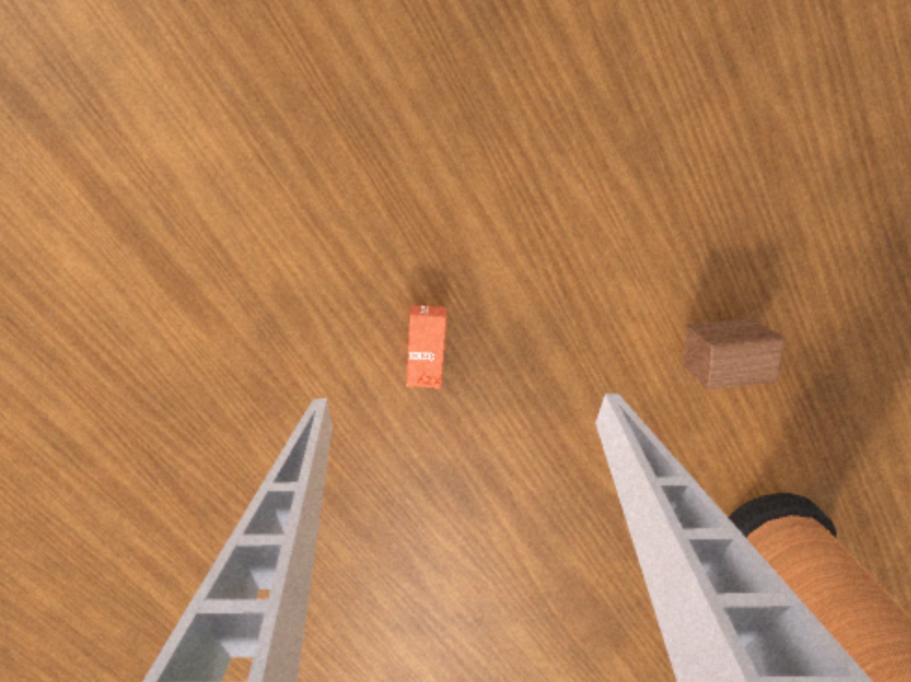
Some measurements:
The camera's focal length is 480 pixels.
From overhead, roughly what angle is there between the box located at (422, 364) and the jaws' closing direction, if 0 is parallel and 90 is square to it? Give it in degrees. 86°
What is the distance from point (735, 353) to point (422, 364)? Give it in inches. 9 inches
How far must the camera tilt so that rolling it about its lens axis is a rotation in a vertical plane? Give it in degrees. 67°
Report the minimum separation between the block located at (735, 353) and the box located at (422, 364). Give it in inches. 7 inches
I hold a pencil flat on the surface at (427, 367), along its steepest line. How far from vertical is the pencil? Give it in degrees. 90°
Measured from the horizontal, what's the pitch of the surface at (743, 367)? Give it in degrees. 0°
